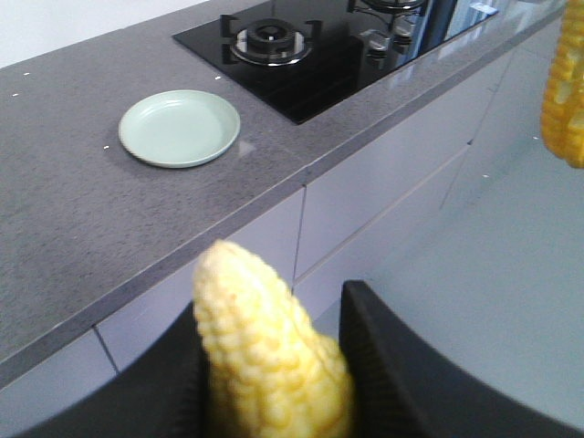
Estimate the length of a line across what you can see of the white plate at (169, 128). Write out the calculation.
True span ≈ 19.8 cm
Edge pixels: (119, 128), (239, 128)
Span in the image = 239 - 119 = 120 px
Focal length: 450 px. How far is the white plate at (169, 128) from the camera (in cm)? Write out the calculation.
Distance = focal length × true span / span in the image = 450 × 19.8 / 120 = 74.2 cm
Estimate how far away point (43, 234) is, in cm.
62.3
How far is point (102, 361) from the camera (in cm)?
64.5
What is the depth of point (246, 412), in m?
0.087
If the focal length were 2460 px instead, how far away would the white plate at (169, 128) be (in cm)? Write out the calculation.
Distance = focal length × true span / span in the image = 2460 × 19.8 / 120 = 405.9 cm
